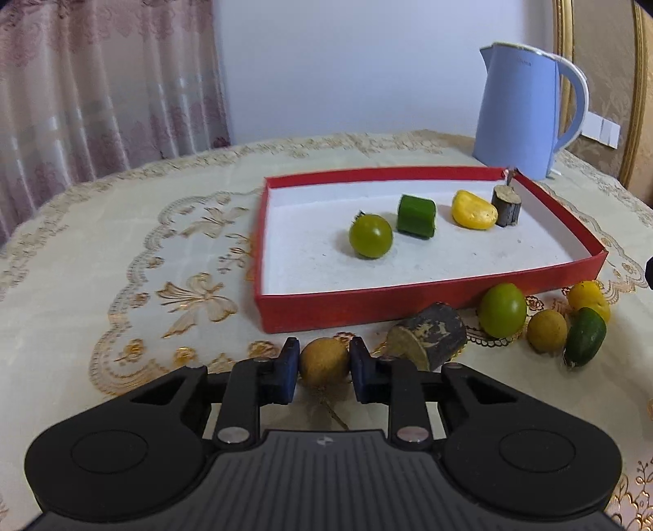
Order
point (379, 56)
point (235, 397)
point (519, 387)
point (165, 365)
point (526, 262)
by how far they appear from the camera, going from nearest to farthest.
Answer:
point (235, 397) < point (519, 387) < point (165, 365) < point (526, 262) < point (379, 56)

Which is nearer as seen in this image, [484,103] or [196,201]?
[196,201]

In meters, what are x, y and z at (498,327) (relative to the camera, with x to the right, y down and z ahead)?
(0.109, 0.035, 0.168)

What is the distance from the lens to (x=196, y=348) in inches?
7.22

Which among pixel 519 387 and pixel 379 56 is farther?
pixel 379 56

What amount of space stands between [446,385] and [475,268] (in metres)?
0.179

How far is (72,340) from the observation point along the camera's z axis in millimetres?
182

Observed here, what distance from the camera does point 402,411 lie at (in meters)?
0.069

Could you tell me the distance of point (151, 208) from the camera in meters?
0.351

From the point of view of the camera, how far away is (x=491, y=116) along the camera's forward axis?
1.329 feet

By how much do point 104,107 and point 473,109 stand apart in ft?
4.174

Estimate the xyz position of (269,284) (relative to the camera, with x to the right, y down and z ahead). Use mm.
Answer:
(-41, 10, 228)

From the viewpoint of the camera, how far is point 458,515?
0.117 ft

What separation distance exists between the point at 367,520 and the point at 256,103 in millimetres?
1304

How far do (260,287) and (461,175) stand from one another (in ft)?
0.941

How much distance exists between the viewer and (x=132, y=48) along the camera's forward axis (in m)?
0.608

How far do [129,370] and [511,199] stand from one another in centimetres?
37.1

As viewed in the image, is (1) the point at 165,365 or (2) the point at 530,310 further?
(2) the point at 530,310

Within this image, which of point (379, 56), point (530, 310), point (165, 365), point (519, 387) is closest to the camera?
point (519, 387)

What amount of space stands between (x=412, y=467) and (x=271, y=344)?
14.6cm

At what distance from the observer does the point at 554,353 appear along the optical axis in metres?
0.163

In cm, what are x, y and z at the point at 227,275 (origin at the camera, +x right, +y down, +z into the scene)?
(-7.8, 0.3, 23.9)

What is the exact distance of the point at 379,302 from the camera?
18.1cm
